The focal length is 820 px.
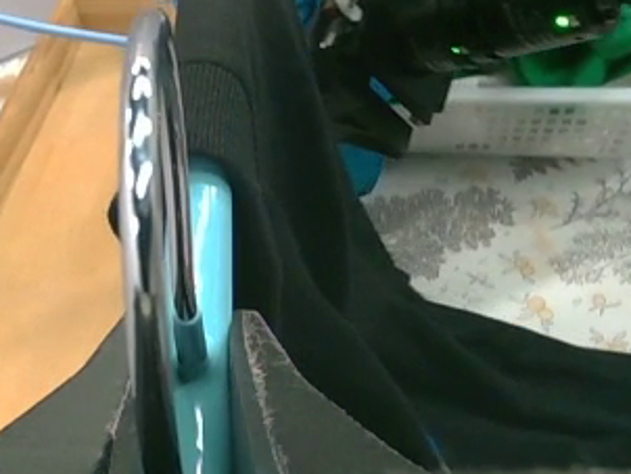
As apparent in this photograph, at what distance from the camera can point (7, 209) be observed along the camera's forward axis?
0.691 metres

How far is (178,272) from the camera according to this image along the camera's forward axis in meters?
0.122

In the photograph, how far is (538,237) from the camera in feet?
2.121

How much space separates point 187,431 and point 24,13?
2.683 feet

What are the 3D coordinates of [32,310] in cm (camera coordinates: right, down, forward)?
(-22.3, 5.8, 62.4)

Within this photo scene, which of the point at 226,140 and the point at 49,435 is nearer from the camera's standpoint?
the point at 49,435

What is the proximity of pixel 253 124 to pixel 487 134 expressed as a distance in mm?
501

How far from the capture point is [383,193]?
68.2 cm

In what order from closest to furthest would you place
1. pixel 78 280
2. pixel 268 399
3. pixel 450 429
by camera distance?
pixel 268 399
pixel 450 429
pixel 78 280

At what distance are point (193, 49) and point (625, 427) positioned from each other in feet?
1.277

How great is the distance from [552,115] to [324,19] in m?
0.245

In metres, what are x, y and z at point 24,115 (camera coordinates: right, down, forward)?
(-0.267, -0.112, 0.725)

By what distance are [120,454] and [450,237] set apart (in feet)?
1.914

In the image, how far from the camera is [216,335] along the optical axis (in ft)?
0.428

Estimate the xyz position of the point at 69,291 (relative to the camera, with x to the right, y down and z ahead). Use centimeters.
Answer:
(-19.5, 4.3, 63.4)

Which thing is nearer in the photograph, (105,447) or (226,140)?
(105,447)

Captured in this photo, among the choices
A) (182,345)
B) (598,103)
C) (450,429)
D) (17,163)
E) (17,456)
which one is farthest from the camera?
(17,163)

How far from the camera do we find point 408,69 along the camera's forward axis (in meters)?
0.457

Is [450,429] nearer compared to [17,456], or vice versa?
[17,456]

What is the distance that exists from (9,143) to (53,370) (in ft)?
0.749

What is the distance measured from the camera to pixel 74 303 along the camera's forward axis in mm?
626

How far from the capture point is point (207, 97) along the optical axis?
6.48 inches

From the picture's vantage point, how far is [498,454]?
44.5 cm
